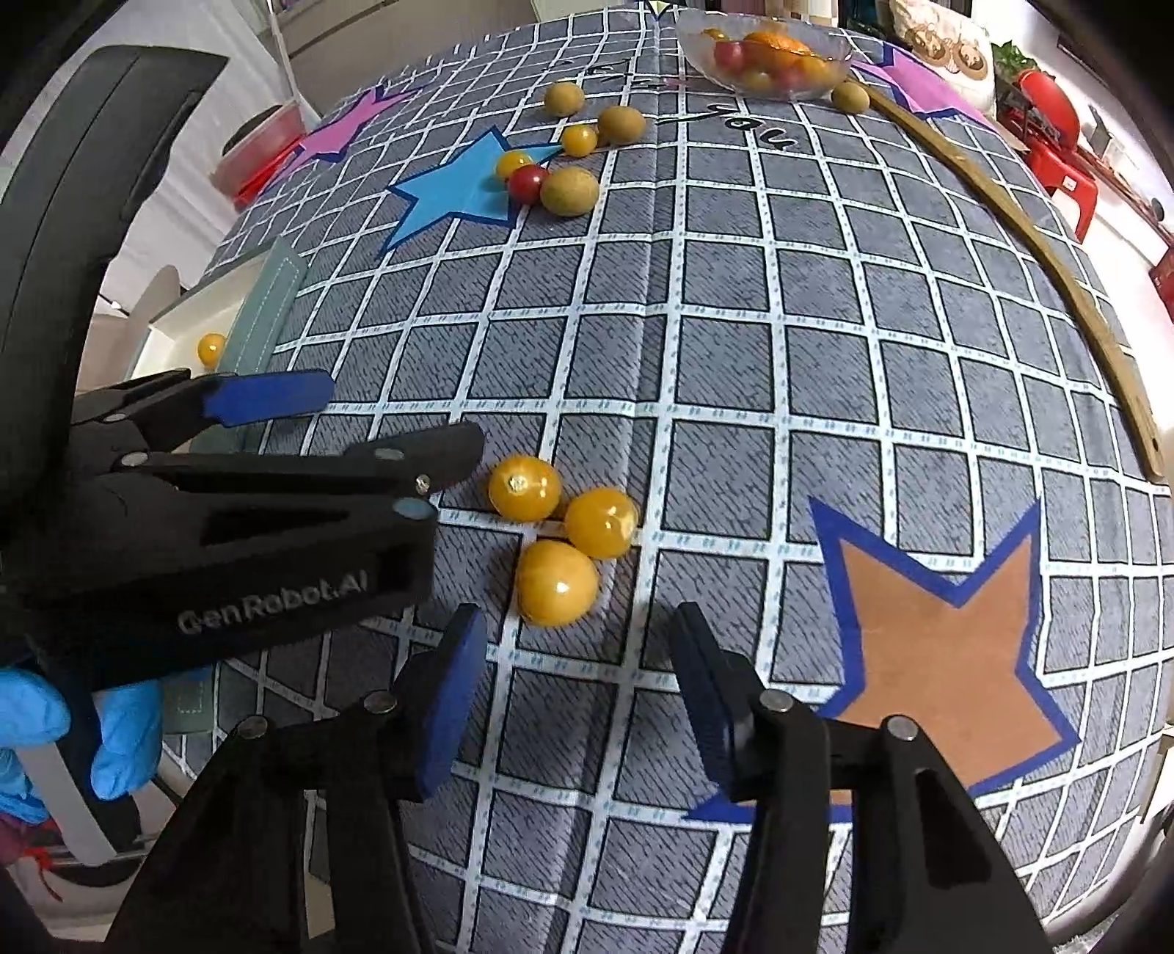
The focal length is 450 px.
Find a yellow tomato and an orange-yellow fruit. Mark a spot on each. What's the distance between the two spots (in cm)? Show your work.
Yellow tomato: pixel (601, 518), depth ~ 12.6 cm
Orange-yellow fruit: pixel (523, 485), depth ~ 13.1 cm
Offset in the image plane ~ 2.4 cm
Depth offset = 13.1 - 12.6 = 0.5 cm
Distance = sqrt(offset in the image plane**2 + depth offset**2) = sqrt(2.4**2 + 0.5**2) = 2.5 cm
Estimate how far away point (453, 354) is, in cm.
17.6
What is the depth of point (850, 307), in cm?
14.1
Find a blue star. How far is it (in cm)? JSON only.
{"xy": [462, 187], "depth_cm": 21.4}
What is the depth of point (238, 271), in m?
0.22
